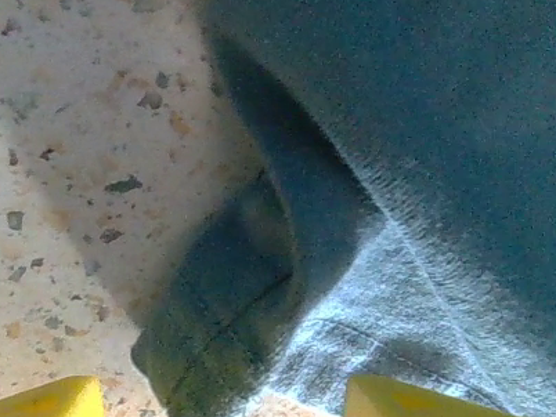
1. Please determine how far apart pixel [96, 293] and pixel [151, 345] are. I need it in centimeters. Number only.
1.4
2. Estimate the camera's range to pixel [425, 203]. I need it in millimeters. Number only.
94
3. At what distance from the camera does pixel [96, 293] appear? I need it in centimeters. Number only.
9.1
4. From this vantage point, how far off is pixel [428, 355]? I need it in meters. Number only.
0.119
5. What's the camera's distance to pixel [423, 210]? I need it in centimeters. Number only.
9.4
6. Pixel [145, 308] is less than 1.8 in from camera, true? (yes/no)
no
